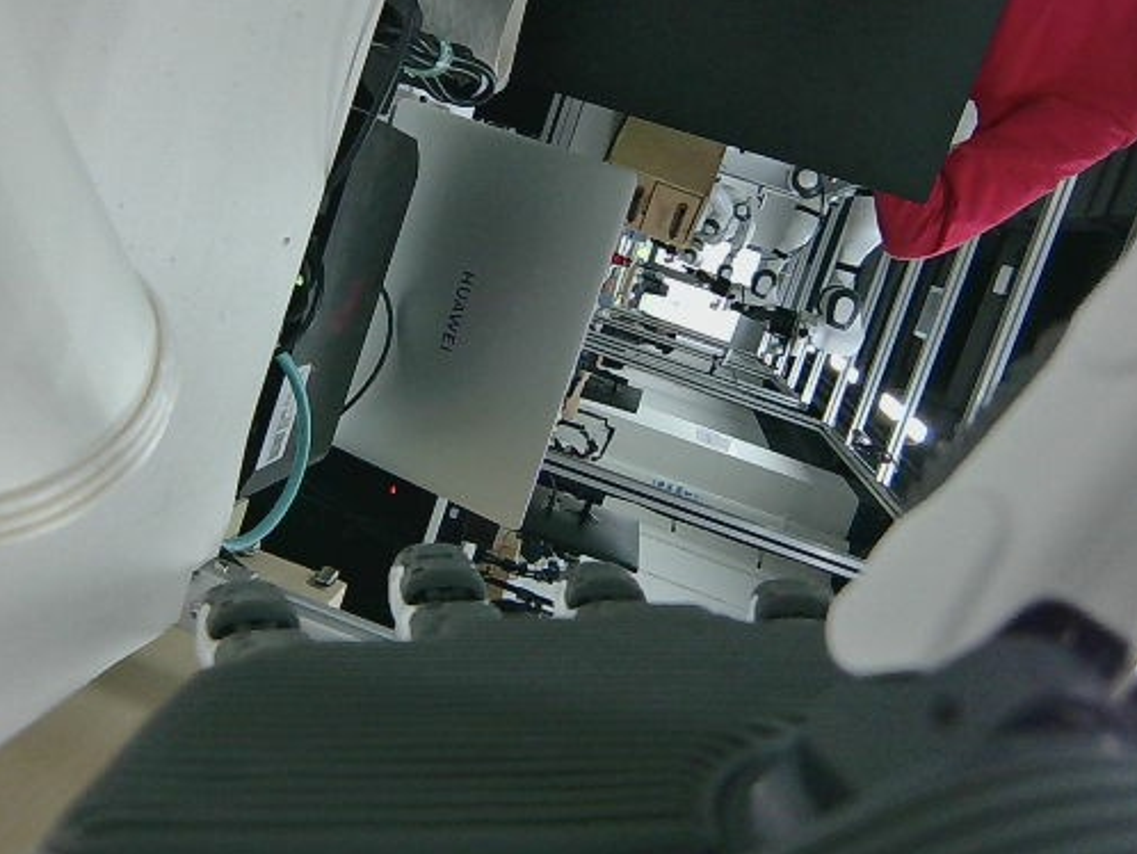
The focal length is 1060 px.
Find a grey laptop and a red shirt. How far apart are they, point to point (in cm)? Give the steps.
Grey laptop: at (514, 220), depth ≈ 84.8 cm
Red shirt: at (1097, 46), depth ≈ 120.5 cm
Offset across the image ≈ 70.5 cm
Depth offset = 120.5 − 84.8 = 35.7 cm
Total distance = √(offset across the image² + depth offset²) = √(70.5² + 35.7²) = 79.0 cm
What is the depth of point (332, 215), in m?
0.654
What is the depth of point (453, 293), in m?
0.876
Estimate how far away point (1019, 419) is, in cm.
9.1
